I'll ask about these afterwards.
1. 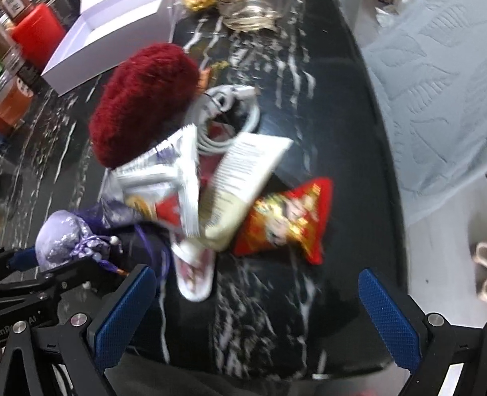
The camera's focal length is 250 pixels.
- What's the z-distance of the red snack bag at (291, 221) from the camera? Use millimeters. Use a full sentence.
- The red snack bag at (291, 221) sits 143 millimeters from the camera.
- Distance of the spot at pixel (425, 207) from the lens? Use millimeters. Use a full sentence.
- From where the picture was taken, the spot at pixel (425, 207) is about 359 millimeters away.
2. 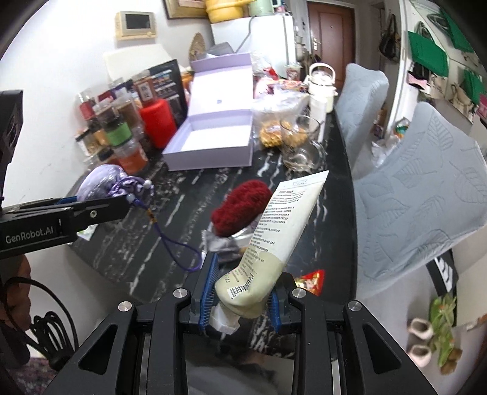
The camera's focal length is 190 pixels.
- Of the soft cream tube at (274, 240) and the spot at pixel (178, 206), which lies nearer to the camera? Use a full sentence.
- For the soft cream tube at (274, 240) versus the spot at pixel (178, 206), closer to the camera is the soft cream tube at (274, 240).
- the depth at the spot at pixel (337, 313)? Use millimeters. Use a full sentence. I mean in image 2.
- The distance from the camera to the spot at pixel (337, 313) is 65 millimeters.
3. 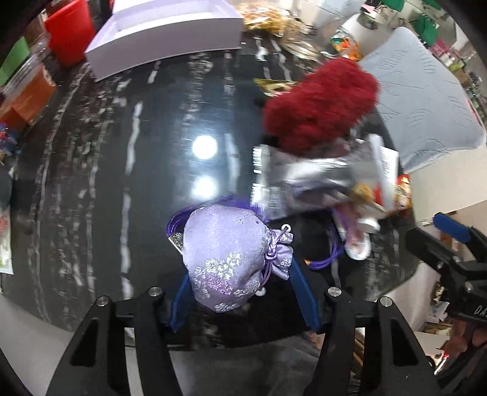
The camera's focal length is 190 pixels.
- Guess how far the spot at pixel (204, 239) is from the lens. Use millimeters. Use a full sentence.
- Seen from the camera, the spot at pixel (204, 239) lies at a depth of 97 millimeters.
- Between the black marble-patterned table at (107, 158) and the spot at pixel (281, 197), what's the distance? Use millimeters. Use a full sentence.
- Going straight from the black marble-patterned table at (107, 158) to the spot at pixel (281, 197) covers 166 millimeters.
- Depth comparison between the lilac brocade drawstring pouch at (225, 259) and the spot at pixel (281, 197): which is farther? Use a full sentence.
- In this photo, of the lilac brocade drawstring pouch at (225, 259) and the spot at pixel (281, 197), the more distant one is the spot at pixel (281, 197).
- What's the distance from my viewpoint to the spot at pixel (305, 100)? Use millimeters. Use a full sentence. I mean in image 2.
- In camera coordinates, the spot at pixel (305, 100) has a depth of 464 millimeters.
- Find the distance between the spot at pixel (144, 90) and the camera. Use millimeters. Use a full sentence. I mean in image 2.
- The camera is separated from the spot at pixel (144, 90) by 429 millimeters.
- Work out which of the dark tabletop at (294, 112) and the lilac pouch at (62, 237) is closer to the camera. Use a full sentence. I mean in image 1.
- Of the dark tabletop at (294, 112) and the lilac pouch at (62, 237), the shallower in depth is the lilac pouch.
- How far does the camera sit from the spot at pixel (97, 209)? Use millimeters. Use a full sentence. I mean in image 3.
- The z-distance from the camera to the spot at pixel (97, 209) is 131 millimeters.
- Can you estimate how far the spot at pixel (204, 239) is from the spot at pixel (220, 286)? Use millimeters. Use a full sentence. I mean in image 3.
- The estimated distance from the spot at pixel (204, 239) to the spot at pixel (220, 286) is 26 millimeters.
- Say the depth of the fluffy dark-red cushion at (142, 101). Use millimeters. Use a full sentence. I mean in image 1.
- The fluffy dark-red cushion at (142, 101) is at a depth of 137 millimeters.
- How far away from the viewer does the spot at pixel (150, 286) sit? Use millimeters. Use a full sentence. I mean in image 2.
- The camera's distance to the spot at pixel (150, 286) comes out to 285 millimeters.
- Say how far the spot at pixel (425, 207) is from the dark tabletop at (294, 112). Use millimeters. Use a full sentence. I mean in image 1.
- The distance separating the spot at pixel (425, 207) and the dark tabletop at (294, 112) is roughly 333 millimeters.
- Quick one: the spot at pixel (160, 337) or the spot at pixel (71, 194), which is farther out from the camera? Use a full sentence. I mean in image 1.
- Of the pair the spot at pixel (71, 194) and the spot at pixel (160, 337), the one farther out is the spot at pixel (71, 194).
